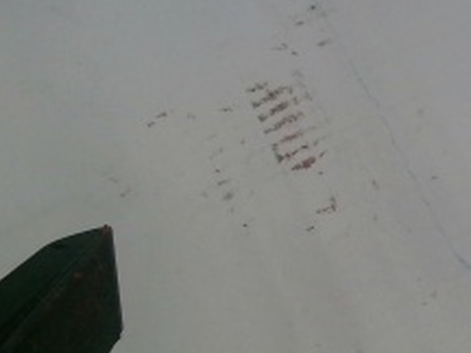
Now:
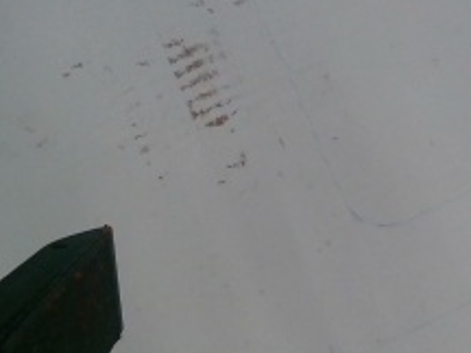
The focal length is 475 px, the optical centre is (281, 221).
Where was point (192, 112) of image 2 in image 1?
[278, 155]
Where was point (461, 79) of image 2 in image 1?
out of view
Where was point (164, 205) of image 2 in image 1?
[249, 255]
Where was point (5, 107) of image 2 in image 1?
[91, 159]
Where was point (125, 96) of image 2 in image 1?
[208, 143]
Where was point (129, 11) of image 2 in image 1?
[213, 60]
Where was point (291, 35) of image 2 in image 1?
[379, 72]
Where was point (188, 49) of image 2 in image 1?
[272, 92]
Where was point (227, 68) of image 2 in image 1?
[313, 109]
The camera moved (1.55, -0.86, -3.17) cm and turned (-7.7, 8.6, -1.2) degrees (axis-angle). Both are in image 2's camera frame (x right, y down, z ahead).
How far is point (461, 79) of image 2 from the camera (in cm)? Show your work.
Same point in image 1: out of view, so can't triangulate
Estimated depth ≈ 37.1 cm
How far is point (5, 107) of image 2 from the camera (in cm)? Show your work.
Same point in image 1: (91, 159)
Lens distortion: small
Corrected for the turn = (91, 159) rotated by (7.7, -8.6, 1.2) degrees = (-3, 80)
Disparity in y = 80 - 107 = -27 px
Pixels from centre = 80 - 221 = -141 px
Depth = (focal length · move down - pixels from centre · move ahead) / disparity = (475 · (-0.86) - (-141) · (-3.17)) / (-27) = (-408.5 - 446.97) / (-27) = -855.47 / (-27) = 31.7 cm
